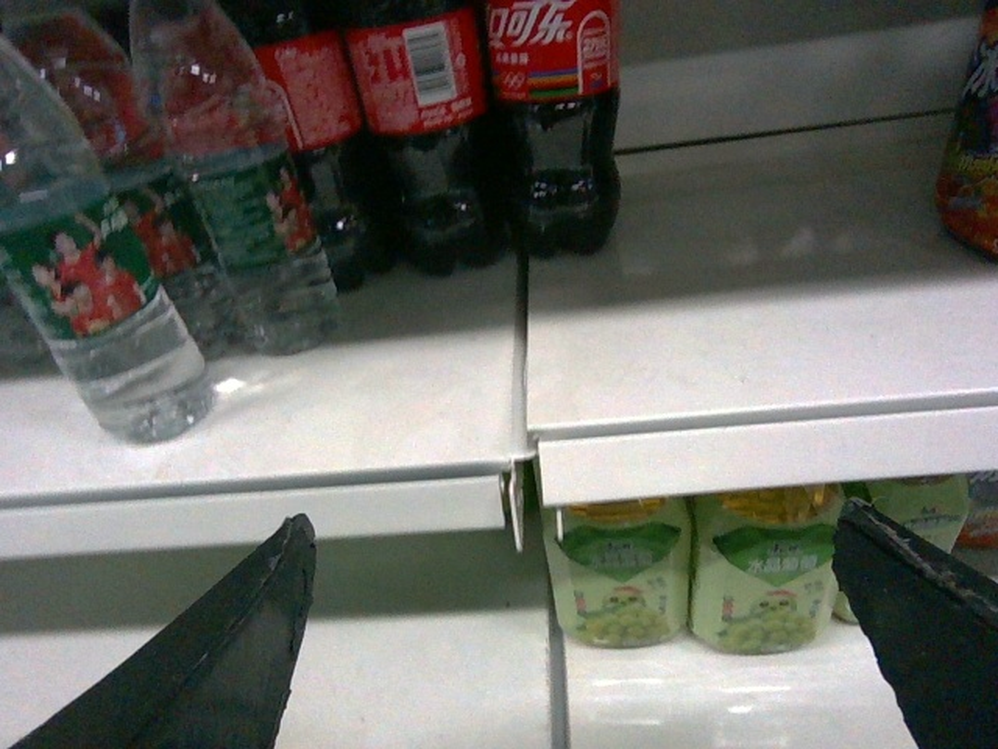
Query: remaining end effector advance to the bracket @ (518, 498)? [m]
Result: 0.166
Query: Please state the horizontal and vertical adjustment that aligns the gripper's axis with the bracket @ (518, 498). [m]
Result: 0.007 left, 0.134 down
